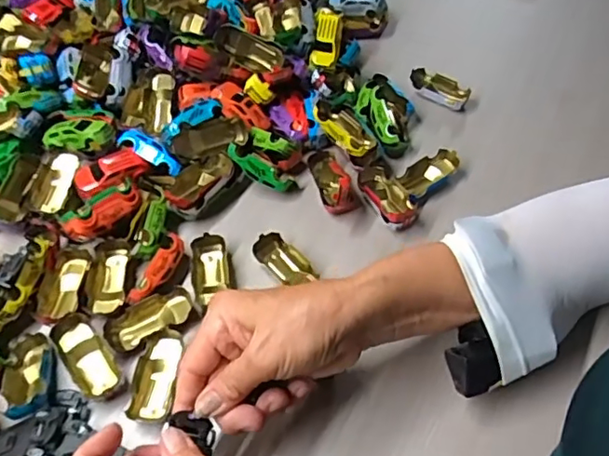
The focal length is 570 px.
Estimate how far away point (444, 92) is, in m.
0.59
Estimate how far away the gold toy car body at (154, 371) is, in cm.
40.7
